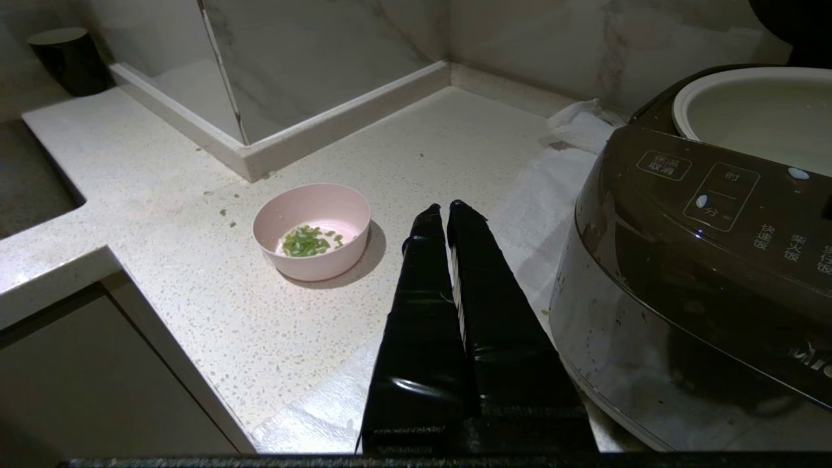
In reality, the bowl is 11.6 cm wide.
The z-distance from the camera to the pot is 36.9 cm.
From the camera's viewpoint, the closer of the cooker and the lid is the cooker.
